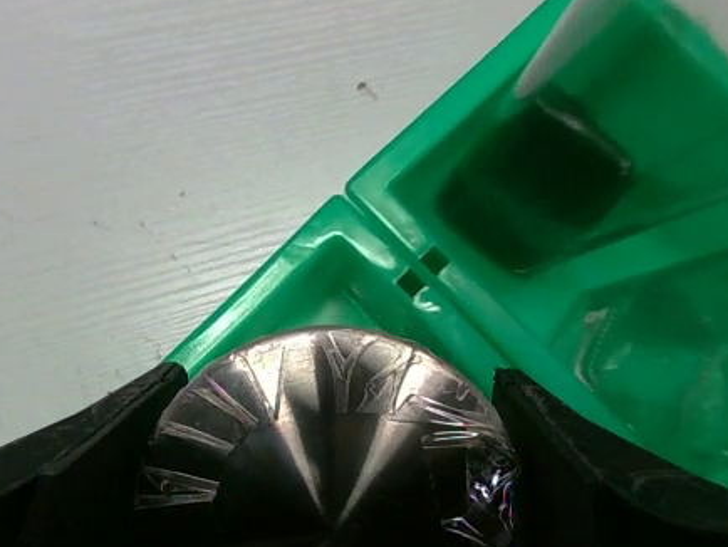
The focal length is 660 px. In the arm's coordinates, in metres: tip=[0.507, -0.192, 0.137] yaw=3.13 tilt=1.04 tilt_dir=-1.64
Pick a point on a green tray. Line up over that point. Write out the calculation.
Green tray: pixel (373, 260)
Spot straight below the gripper: (339, 382)
Gap right in the picture ≈ 0.012 m
Gap up in the picture ≈ 0.037 m
Picture right, in the arm's axes = (cos(yaw), sin(yaw)) = (cos(3.13), sin(3.13)) = (-1.000, 0.012)
Picture up, in the arm's axes = (-sin(yaw), cos(yaw)) = (-0.012, -1.000)
Move = gap right * picture right + gap up * picture up = 0.012 * (-1.000, 0.012) + 0.037 * (-0.012, -1.000) = (-0.012, -0.037) m
Goal = tip + move = (0.507, -0.192) + (-0.012, -0.037) = (0.495, -0.229) m
Distance to move = sqrt((-0.012)^2 + (-0.037)^2) = 0.039 m
Lined up before the move (within 0.02 m)? 0.039 >= 0.02, so no
